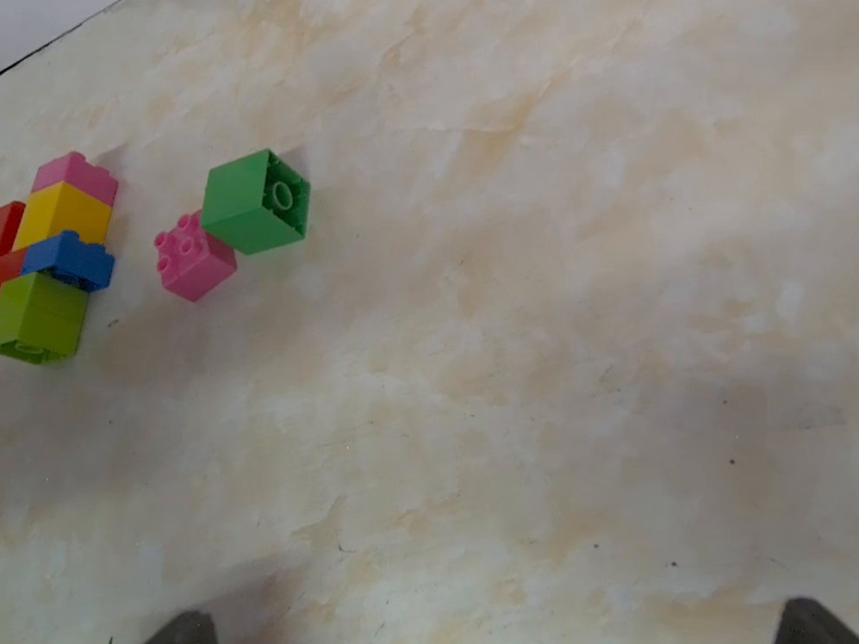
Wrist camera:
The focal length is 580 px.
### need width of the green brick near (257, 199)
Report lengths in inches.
around 2.1 inches

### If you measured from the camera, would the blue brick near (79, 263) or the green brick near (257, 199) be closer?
the green brick

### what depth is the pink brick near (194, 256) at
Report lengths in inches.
around 11.6 inches

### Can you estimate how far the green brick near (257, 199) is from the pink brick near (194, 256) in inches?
around 2.1 inches

